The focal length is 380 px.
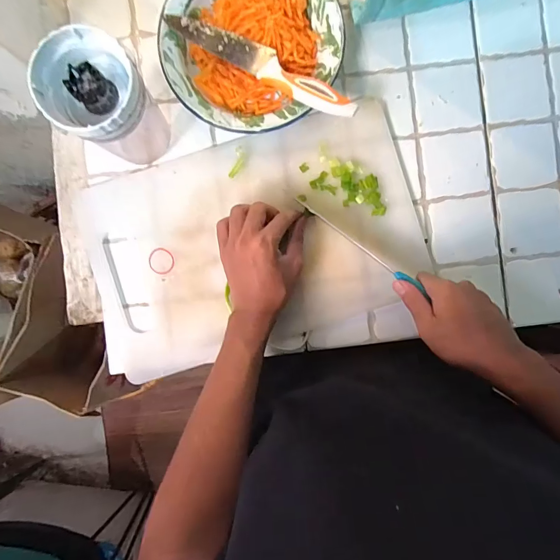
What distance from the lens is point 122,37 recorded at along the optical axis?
0.459m

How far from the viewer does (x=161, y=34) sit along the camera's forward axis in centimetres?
44.1

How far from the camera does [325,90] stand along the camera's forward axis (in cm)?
41.6

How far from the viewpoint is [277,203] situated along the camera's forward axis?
1.509ft

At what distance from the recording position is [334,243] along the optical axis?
467 millimetres

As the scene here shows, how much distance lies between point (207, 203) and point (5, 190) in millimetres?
749

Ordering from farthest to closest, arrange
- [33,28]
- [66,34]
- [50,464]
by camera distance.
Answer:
[50,464] > [33,28] > [66,34]

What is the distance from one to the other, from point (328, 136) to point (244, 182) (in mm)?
117

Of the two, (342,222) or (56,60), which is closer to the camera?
(56,60)

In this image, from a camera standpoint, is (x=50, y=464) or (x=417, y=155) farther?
(x=50, y=464)

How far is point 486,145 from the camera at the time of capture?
464mm

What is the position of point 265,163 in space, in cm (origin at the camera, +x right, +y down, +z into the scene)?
(-1.8, -14.3, 46.3)

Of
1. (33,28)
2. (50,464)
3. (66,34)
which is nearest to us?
(66,34)

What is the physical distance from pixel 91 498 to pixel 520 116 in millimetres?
1861

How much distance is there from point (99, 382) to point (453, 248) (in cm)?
66.6

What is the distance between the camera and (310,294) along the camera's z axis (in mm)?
472

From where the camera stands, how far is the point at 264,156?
18.24 inches

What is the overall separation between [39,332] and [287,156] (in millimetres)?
668

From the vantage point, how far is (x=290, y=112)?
1.450ft

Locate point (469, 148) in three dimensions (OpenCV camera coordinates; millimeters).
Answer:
(234, -163, 465)

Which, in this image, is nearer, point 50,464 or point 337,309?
point 337,309

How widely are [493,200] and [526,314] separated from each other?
0.145 m

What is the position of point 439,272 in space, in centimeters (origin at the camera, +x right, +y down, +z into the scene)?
(19.7, -0.9, 46.6)
